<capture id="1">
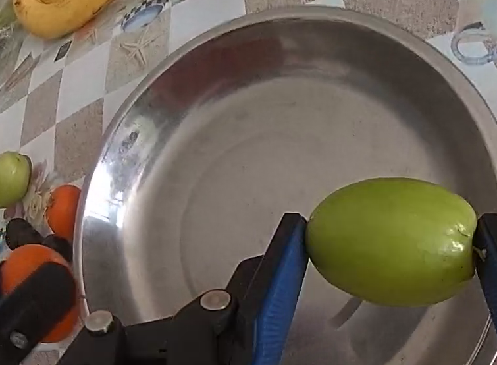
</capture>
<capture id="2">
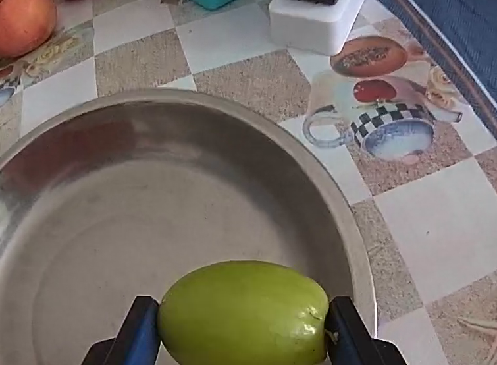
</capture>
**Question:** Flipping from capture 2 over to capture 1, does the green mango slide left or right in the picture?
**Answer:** right

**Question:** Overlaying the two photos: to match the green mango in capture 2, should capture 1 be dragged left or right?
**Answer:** left

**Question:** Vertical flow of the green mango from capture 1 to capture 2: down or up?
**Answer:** down

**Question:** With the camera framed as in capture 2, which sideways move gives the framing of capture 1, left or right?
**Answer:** left

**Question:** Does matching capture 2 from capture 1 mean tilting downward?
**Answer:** no

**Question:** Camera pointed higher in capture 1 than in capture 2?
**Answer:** no

